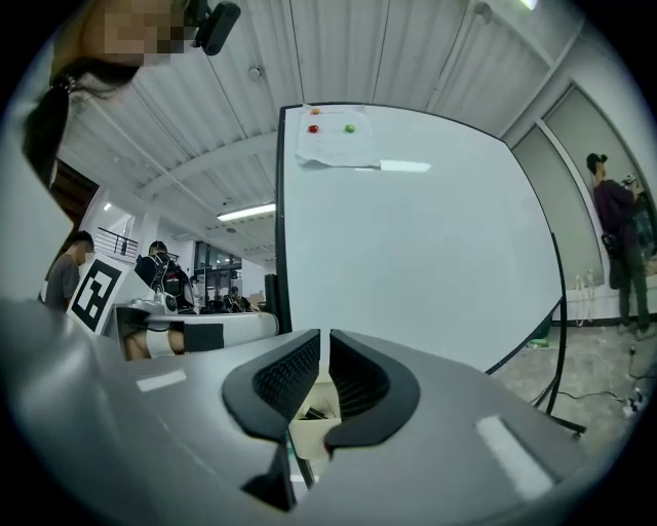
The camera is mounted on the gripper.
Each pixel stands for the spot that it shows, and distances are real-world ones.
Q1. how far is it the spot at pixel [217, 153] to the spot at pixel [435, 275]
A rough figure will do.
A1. 76 in

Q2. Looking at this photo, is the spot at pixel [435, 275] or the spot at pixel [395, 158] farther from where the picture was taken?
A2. the spot at pixel [395, 158]

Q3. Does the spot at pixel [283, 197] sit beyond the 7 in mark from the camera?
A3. yes

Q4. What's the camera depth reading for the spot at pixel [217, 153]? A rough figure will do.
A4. 46 in

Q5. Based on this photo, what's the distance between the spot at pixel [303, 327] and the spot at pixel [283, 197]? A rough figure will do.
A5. 10 in

